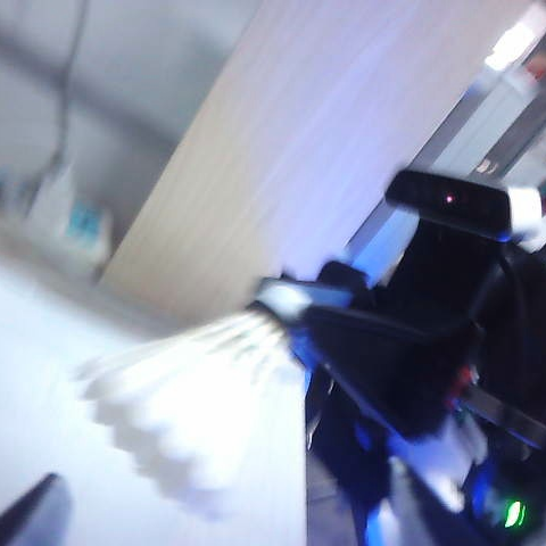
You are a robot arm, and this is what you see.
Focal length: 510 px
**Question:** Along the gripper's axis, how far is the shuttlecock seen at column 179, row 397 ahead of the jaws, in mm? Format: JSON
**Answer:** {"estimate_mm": 51}

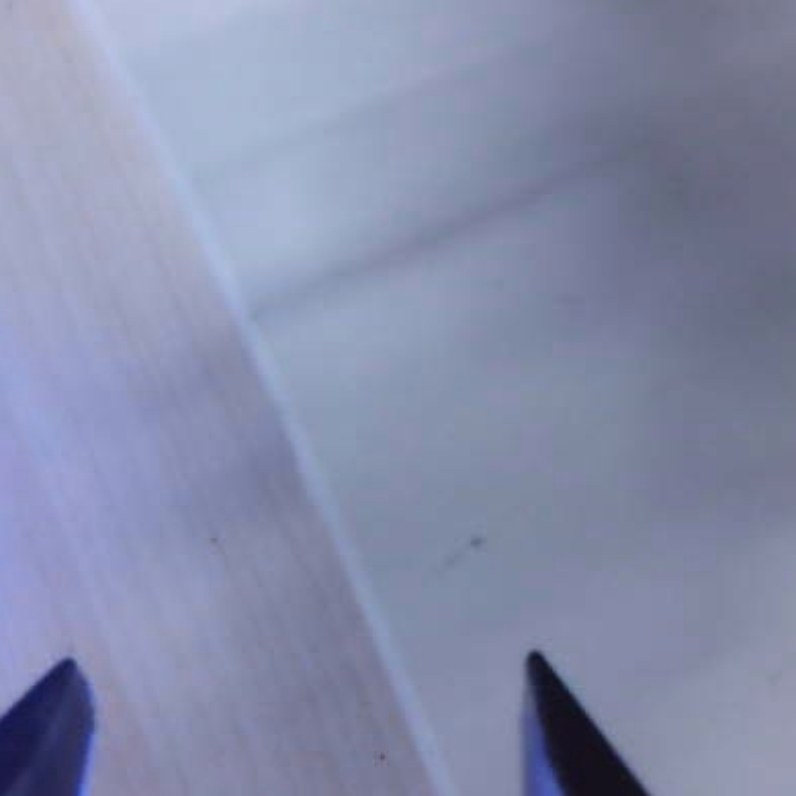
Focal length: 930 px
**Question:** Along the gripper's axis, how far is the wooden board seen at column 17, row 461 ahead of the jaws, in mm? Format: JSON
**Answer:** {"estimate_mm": 119}

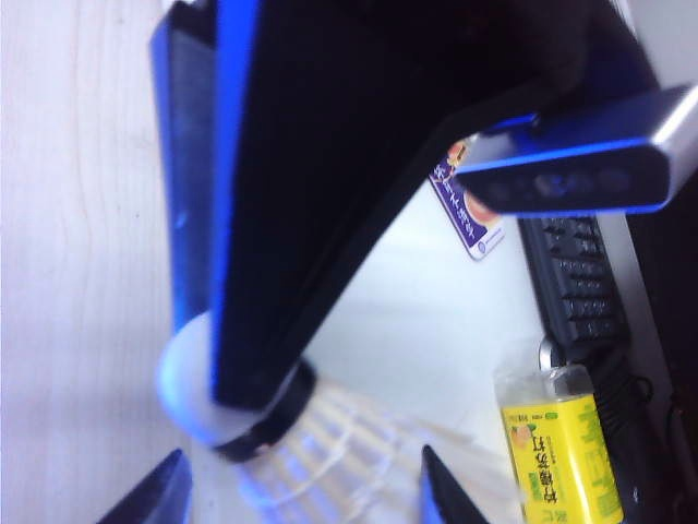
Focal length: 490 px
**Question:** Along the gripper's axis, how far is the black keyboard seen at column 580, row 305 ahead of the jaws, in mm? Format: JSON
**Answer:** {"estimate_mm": 307}

